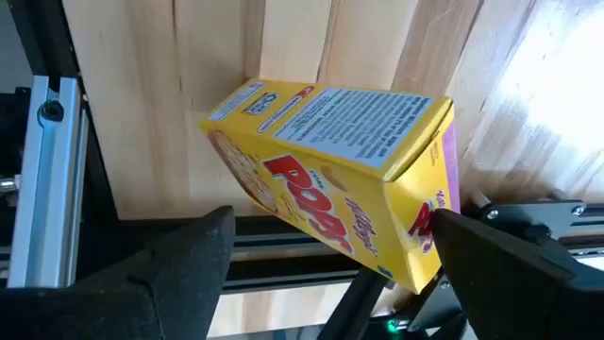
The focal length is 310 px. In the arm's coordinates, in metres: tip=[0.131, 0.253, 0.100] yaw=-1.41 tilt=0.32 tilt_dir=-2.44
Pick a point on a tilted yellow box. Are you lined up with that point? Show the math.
Tilted yellow box: pixel (339, 179)
Where the gripper would land: (332, 211)
Offset right in the image ≈ 0.000 m
Offset up in the image ≈ 0.018 m
Image right, in the arm's axes = (cos(yaw), sin(yaw)) = (cos(-1.41), sin(-1.41)) = (0.160, -0.987)
Image up, in the arm's axes = (-sin(yaw), cos(yaw)) = (0.987, 0.160)
Move = offset right * image right + offset up * image up = 0.000 * (0.160, -0.987) + 0.018 * (0.987, 0.160) = (0.018, 0.003) m
Target = tip + move = (0.131, 0.253) + (0.018, 0.003) = (0.149, 0.256) m
Distance to move = sqrt(0.018^2 + 0.003^2) = 0.018 m
Lined up (within 0.02 m)? 0.018 < 0.02, so yes
